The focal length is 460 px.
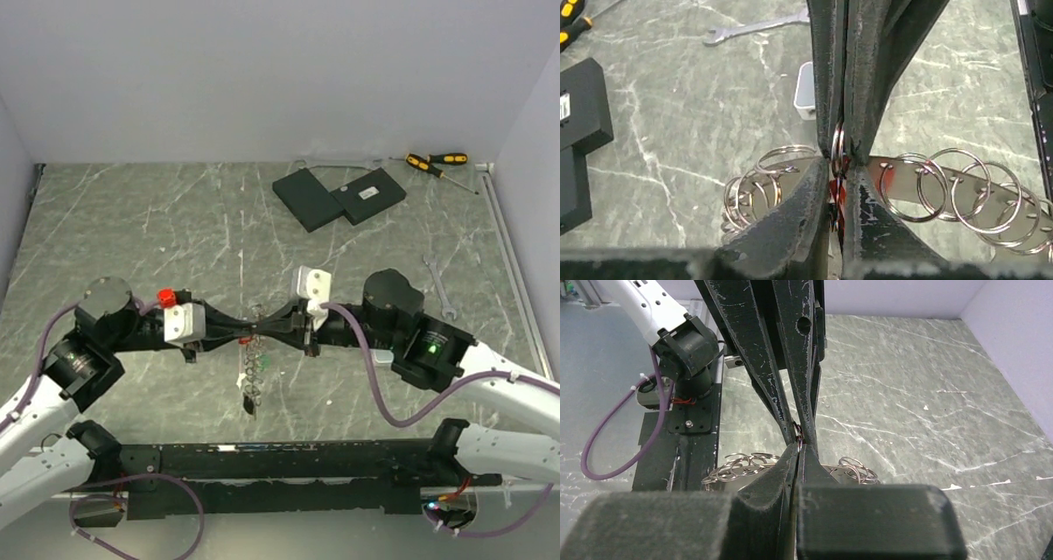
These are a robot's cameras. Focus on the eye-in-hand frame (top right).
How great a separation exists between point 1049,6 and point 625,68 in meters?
0.57

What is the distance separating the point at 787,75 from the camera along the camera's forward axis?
0.57m

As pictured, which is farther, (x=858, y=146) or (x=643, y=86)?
(x=643, y=86)

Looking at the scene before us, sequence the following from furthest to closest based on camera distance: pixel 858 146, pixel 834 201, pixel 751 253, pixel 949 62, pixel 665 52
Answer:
pixel 665 52 → pixel 949 62 → pixel 858 146 → pixel 834 201 → pixel 751 253

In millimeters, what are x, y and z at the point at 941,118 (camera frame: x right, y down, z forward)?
(140, -22, 464)

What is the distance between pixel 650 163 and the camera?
0.57 metres

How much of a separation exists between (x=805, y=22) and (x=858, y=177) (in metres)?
0.52

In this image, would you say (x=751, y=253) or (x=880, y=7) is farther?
(x=880, y=7)

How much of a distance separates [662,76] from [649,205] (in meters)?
0.20

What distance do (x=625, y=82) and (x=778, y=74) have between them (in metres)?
0.24

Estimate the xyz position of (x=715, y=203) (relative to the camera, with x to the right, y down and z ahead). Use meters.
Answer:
(-0.094, 0.065, 0.502)

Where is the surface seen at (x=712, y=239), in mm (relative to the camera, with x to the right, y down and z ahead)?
(-91, 98, 477)

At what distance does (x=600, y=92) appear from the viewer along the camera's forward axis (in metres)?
0.65

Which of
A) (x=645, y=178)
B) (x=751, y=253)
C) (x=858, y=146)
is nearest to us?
(x=751, y=253)

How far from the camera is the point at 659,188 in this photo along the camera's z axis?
538 mm

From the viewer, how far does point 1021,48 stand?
48.4cm

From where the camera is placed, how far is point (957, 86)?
481 millimetres

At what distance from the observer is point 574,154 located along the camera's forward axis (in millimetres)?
588

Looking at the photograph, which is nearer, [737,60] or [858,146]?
[858,146]

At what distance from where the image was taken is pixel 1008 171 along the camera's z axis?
40.2cm

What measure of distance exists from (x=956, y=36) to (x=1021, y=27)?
0.242 ft

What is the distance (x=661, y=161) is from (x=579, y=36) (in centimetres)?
35.5

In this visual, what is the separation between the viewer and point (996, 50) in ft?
1.61
